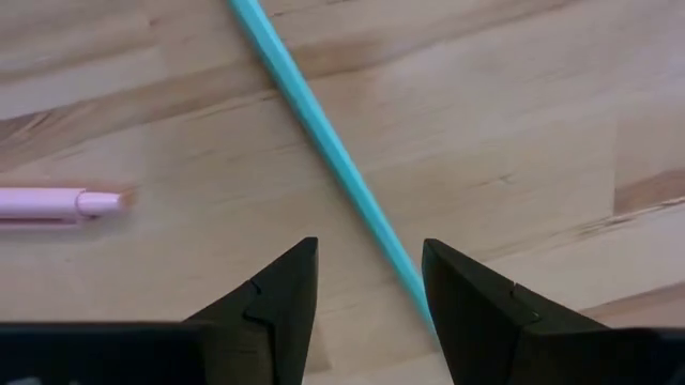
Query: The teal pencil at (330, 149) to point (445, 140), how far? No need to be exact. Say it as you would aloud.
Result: Four centimetres
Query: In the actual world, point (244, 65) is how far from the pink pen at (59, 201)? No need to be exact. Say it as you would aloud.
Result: Seven centimetres
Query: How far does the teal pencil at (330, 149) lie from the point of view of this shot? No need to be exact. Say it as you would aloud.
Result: Eleven centimetres
